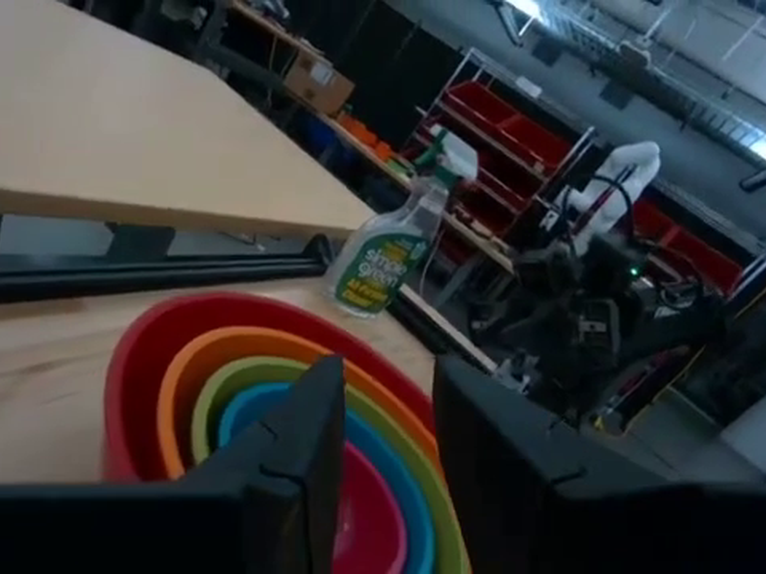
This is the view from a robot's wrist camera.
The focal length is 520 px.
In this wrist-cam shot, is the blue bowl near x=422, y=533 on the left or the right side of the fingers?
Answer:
right
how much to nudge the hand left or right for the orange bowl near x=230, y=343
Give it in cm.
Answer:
8.7 centimetres to the left
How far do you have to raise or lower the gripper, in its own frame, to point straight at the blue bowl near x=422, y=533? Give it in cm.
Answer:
19.9 centimetres down
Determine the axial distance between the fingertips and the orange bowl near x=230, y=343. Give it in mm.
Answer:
203 millimetres
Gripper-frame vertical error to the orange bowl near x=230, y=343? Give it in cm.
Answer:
8.9 centimetres down
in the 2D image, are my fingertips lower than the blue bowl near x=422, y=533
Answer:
no
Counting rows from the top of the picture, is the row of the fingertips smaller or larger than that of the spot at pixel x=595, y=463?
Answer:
smaller
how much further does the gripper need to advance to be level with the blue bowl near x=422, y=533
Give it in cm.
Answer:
15.7 centimetres
